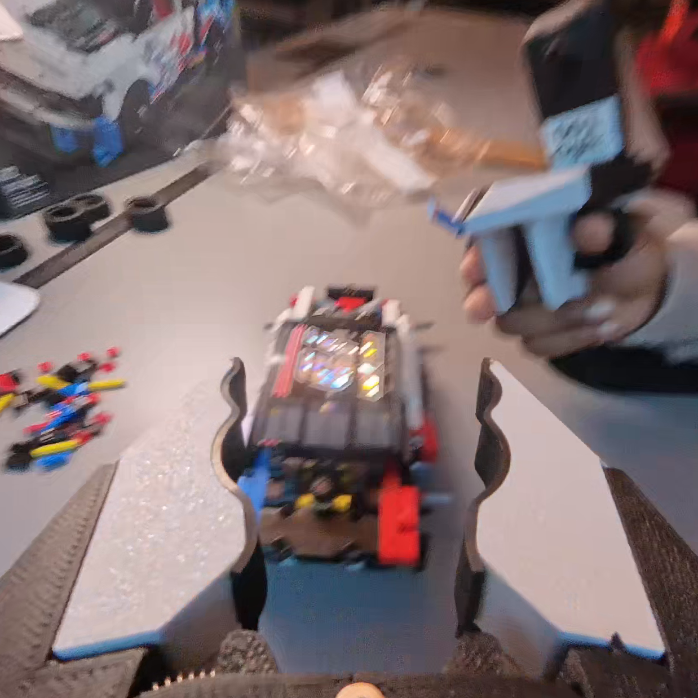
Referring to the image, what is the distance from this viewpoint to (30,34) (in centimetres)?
47.9

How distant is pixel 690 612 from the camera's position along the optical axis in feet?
0.193

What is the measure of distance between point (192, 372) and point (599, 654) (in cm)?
32.6

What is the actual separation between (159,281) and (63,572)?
39.9 centimetres

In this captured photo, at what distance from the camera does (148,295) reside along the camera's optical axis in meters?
0.416

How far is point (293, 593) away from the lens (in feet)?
0.723

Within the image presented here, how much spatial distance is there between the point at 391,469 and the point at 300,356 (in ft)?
0.265

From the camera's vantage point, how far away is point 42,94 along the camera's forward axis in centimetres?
50.1

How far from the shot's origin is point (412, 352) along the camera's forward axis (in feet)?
0.925

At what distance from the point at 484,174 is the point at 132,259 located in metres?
0.461

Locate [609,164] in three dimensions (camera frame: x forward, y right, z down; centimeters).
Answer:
(21.0, 11.7, -8.0)

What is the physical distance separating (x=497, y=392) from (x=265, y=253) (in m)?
0.394

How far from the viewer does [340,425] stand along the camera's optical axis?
225 mm

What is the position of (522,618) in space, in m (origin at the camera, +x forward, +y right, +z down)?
(0.060, 0.025, 0.039)

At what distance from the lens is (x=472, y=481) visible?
27.3 centimetres

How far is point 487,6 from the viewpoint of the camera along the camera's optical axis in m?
2.401

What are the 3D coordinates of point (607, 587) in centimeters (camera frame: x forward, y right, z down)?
(6.3, 3.9, 3.6)
